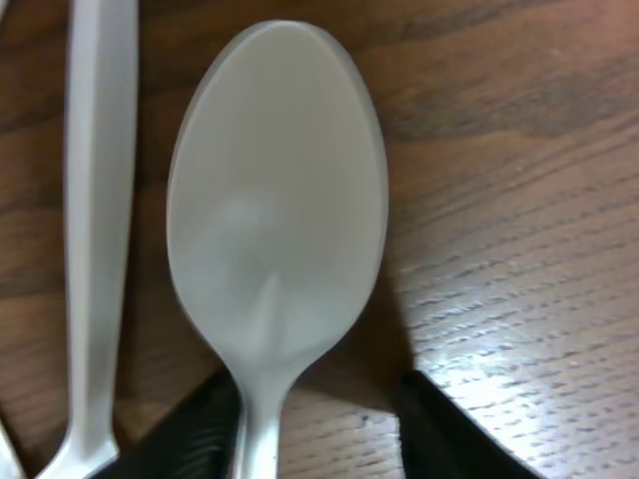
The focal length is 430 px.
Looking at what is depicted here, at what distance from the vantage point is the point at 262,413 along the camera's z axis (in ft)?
0.308

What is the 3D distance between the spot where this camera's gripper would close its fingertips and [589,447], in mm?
68

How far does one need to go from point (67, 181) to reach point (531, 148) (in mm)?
89

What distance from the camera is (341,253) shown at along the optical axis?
83 mm

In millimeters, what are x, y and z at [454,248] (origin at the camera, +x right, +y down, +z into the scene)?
(27, 2, 87)

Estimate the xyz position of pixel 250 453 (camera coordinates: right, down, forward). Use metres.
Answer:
(-0.016, 0.048, 0.097)

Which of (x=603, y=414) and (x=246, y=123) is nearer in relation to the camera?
(x=246, y=123)

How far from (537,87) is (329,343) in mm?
63

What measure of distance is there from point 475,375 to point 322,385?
3.4cm

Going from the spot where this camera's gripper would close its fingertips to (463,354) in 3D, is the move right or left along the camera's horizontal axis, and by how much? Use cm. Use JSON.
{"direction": "right", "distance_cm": 3.4}

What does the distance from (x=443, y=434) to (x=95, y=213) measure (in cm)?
7.2

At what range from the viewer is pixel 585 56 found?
3.07 inches

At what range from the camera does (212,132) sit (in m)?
0.078

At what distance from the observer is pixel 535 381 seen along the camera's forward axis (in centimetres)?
9.6

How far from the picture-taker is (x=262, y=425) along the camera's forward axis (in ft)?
0.310

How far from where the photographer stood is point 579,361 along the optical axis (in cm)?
9.5

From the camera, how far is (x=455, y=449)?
0.060 meters

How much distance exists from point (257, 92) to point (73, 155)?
3.7 centimetres

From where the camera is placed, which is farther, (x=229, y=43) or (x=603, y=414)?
(x=603, y=414)

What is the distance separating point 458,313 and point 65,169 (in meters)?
0.084

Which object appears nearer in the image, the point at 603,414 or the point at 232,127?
the point at 232,127

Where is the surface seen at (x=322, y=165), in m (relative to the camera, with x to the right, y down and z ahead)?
(0.001, -0.013, 0.079)

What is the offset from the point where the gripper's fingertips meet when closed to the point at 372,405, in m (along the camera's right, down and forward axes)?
(0.015, 0.003, 0.002)

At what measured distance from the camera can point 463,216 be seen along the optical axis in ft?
0.281

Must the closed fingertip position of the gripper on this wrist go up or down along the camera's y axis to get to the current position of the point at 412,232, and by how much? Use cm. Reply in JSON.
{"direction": "up", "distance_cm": 3.5}
